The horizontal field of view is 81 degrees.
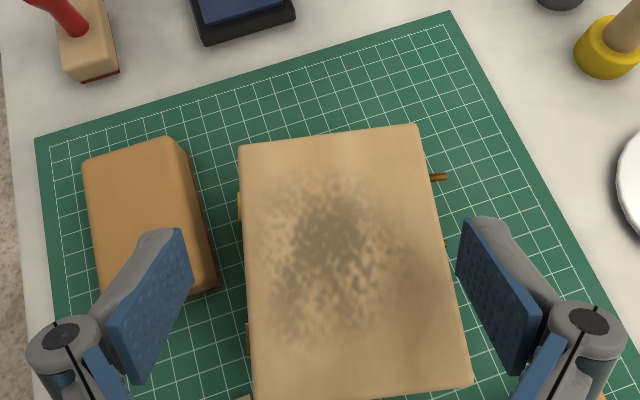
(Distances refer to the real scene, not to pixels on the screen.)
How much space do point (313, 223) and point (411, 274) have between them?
4.6 centimetres

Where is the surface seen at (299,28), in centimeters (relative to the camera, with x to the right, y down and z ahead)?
(-1.5, -12.4, 27.1)

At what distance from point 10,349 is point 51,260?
3.731ft

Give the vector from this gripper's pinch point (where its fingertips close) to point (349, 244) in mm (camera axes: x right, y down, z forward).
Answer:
(12, 1, 23)

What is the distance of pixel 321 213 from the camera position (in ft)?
0.534

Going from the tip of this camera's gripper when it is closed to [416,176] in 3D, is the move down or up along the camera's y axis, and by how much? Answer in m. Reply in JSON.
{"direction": "up", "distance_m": 0.028}

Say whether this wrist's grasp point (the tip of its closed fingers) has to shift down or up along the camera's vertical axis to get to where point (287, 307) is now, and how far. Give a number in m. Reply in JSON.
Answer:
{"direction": "down", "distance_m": 0.026}

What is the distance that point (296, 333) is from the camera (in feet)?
0.491

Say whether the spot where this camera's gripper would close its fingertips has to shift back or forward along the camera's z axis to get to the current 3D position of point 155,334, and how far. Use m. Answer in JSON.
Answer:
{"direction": "back", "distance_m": 0.026}

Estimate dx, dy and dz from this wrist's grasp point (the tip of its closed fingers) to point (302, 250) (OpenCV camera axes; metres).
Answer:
(-0.008, 0.004, 0.023)

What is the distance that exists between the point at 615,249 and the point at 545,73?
0.121 meters

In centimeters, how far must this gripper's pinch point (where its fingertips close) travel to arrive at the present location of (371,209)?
3.7

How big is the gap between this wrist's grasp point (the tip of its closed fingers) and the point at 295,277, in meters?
0.028

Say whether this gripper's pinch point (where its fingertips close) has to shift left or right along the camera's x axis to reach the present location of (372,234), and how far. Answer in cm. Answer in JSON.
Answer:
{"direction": "right", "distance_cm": 2.2}

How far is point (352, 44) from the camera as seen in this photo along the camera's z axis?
0.860 ft

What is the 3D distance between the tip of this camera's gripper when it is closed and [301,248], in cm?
2.5

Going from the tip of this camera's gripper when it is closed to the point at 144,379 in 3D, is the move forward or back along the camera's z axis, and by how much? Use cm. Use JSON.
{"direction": "back", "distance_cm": 3.1}

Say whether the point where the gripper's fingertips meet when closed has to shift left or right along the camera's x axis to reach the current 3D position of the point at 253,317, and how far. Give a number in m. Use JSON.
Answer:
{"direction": "left", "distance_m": 0.028}

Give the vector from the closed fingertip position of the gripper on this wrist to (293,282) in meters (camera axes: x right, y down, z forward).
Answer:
(-0.012, 0.016, 0.019)

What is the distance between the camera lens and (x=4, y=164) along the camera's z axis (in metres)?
1.206
